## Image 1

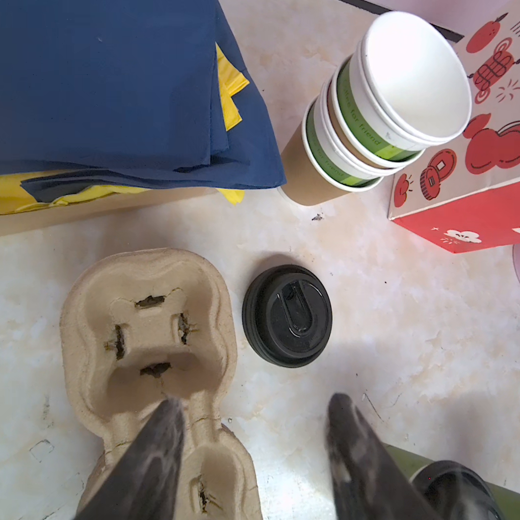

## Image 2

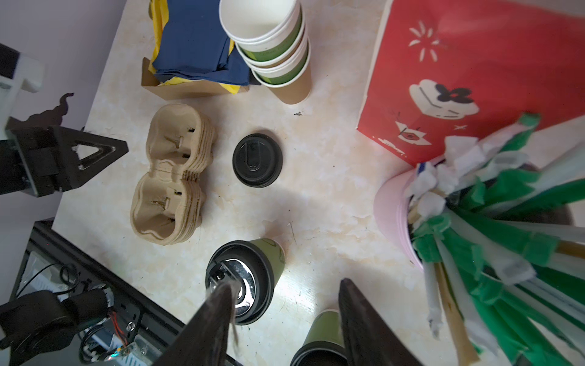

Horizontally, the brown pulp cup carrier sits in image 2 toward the left.
